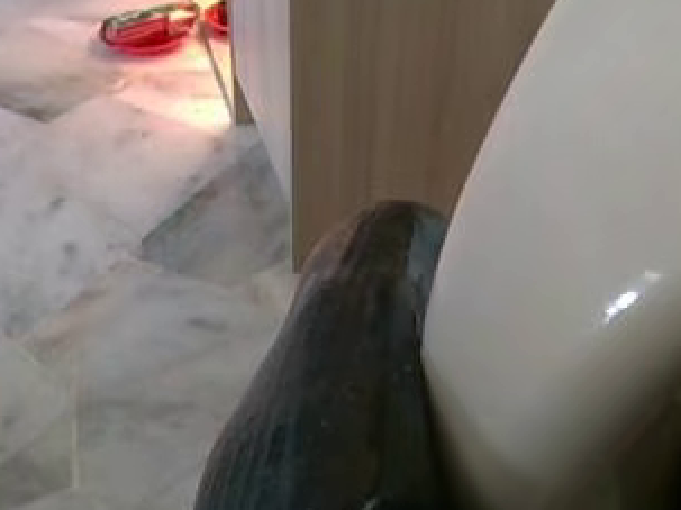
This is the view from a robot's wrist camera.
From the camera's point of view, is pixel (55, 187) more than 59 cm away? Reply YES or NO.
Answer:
YES
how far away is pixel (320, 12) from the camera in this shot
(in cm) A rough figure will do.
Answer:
96 cm
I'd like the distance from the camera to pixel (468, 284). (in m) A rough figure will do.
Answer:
0.06 m
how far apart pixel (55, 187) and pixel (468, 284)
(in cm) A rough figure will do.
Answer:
130 cm
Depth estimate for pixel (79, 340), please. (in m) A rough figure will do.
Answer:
1.06 m
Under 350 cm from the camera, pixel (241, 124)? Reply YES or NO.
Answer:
YES
